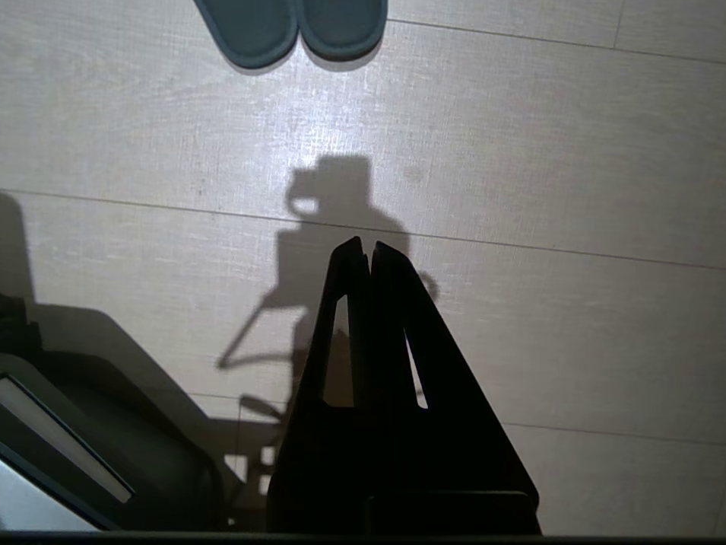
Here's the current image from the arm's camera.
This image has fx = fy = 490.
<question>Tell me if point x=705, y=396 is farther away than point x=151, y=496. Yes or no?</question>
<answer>yes</answer>
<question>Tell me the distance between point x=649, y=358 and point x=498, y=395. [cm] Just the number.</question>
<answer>16.7</answer>
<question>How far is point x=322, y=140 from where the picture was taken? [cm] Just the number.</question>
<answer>47.2</answer>
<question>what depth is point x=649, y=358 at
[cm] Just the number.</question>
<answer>54.6</answer>
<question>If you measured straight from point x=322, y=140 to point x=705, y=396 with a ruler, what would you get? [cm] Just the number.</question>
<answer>50.2</answer>
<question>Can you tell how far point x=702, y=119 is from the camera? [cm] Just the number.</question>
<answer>49.6</answer>
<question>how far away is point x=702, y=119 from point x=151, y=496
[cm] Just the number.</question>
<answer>59.4</answer>
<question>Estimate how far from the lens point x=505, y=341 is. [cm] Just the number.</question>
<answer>52.8</answer>
